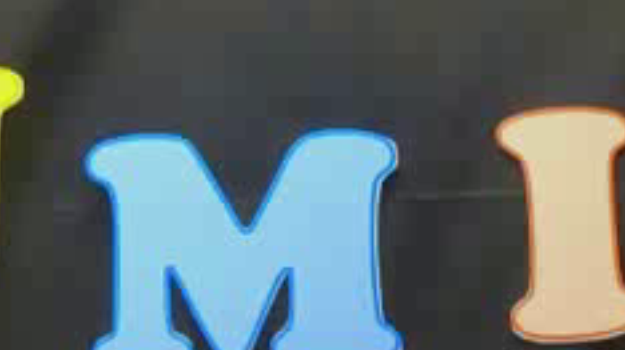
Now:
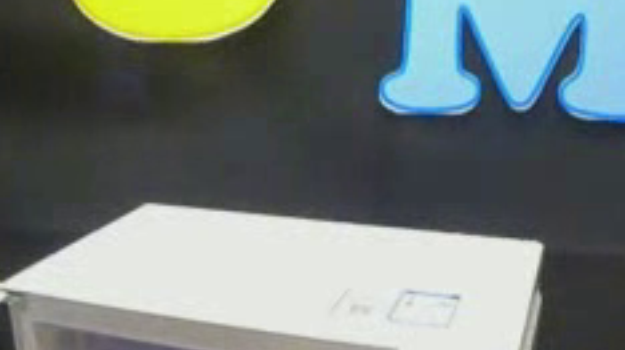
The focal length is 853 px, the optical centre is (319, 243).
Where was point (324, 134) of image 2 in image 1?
out of view
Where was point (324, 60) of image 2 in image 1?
[37, 323]
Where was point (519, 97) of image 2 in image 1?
out of view
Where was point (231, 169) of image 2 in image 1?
out of view
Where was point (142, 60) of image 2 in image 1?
out of view
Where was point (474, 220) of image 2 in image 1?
out of view
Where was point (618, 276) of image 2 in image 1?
out of view
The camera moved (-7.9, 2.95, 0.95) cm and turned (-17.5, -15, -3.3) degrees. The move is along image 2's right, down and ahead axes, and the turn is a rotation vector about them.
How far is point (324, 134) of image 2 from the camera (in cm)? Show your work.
Match in image 1: out of view, so can't triangulate
Depth by eye ≈ 99.2 cm
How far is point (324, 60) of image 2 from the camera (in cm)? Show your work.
Match in image 1: (37, 323)
Lens distortion: too large to triangulate
Depth by eye ≈ 96.7 cm
